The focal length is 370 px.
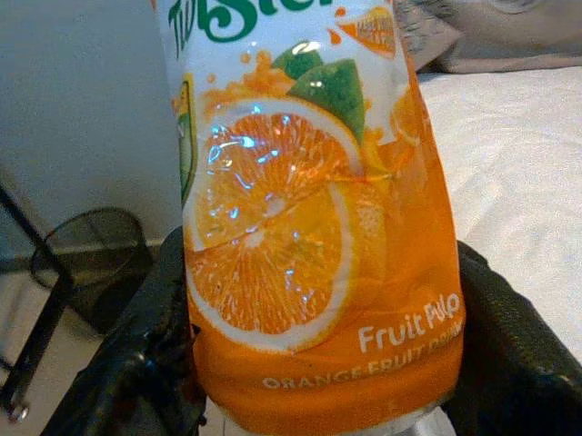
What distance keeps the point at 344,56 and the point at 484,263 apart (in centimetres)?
4.7

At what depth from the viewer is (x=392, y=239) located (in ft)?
0.194

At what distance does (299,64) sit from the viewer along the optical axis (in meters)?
0.061

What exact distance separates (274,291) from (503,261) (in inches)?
12.80

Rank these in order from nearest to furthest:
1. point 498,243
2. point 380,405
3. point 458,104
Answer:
point 380,405 < point 498,243 < point 458,104

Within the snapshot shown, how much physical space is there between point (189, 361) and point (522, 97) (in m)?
0.594

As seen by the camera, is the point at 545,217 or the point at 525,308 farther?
the point at 545,217

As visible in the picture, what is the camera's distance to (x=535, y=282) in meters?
0.302

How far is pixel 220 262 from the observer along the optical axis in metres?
0.060

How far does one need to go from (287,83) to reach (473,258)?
1.93 inches

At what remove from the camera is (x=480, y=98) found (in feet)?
1.681

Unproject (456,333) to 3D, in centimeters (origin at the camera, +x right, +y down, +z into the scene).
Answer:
(2.7, 2.0, 6.1)

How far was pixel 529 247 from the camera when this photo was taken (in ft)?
1.075

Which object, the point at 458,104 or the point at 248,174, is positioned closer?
the point at 248,174

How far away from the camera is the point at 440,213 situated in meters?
0.064

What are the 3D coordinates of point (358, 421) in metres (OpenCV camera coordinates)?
(0.011, 0.033, 0.059)

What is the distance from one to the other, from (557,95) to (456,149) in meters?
0.216

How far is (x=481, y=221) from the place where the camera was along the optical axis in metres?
0.357

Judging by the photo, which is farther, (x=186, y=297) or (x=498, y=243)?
(x=498, y=243)

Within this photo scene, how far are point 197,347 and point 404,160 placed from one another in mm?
47

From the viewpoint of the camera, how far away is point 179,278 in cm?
6.9

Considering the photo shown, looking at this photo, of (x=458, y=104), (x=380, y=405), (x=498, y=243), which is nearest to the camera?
(x=380, y=405)

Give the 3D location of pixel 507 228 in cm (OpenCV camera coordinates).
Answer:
(20.4, 1.3, 34.6)
